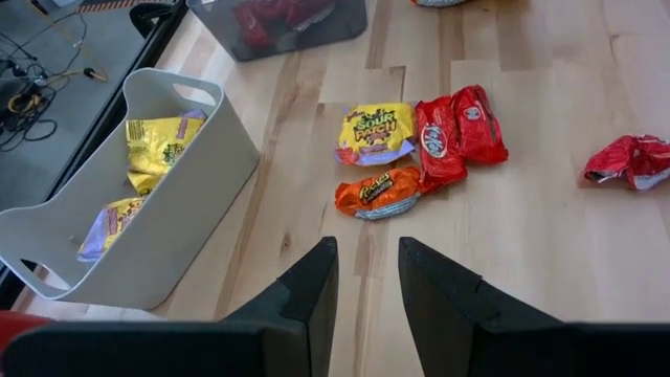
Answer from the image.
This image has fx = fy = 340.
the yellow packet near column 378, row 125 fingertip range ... 21cm
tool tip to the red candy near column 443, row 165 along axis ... 16cm
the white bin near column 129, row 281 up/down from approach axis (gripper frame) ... 9cm down
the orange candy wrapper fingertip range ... 15cm
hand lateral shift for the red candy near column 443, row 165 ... 7cm right
